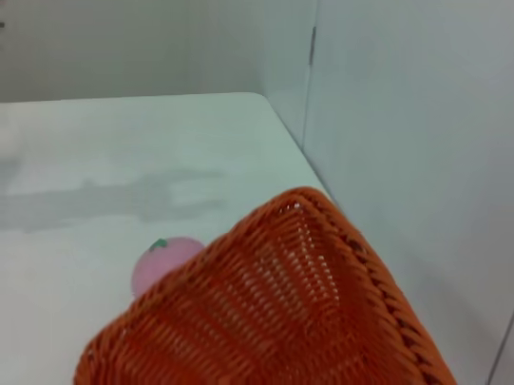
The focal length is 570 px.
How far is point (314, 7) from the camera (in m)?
0.656
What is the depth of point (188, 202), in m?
0.637
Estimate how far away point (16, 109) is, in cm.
77.3
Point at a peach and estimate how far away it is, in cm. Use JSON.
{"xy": [157, 263], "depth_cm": 47.4}
